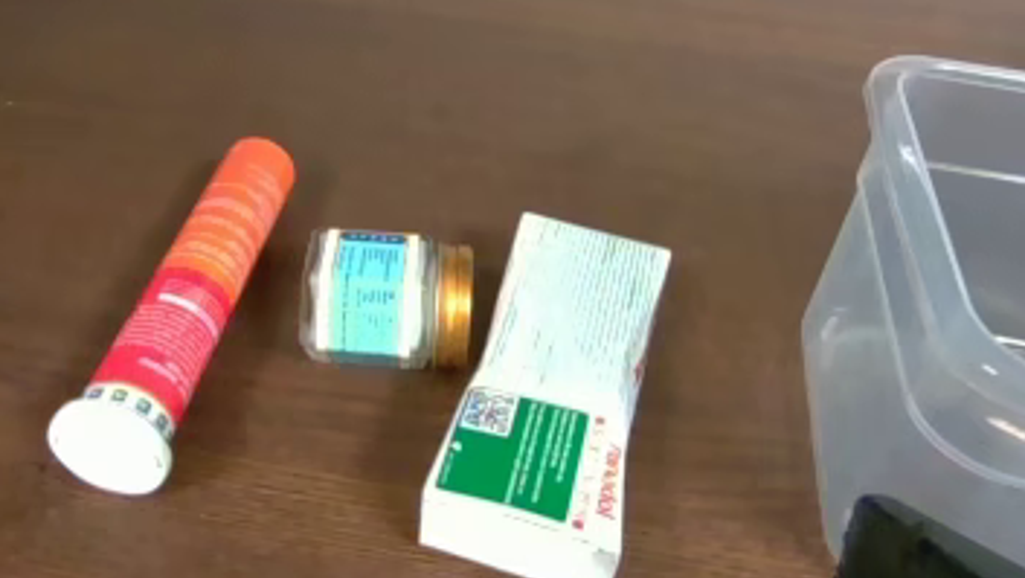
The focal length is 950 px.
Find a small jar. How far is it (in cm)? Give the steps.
Position in the image: (381, 277)
Endpoints: (302, 294), (470, 304)
Size in the image = √((470 − 302)² + (304 − 294)²) = 168 px
Real size ≈ 5.1 cm
Distance from the camera = focal length × real size ÷ size in the image = 950 × 5.1 ÷ 168 = 28.8 cm
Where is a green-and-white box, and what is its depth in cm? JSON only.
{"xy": [524, 489], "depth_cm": 24.1}
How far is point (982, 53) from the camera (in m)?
0.486
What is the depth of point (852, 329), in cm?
28.1
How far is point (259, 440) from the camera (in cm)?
28.4
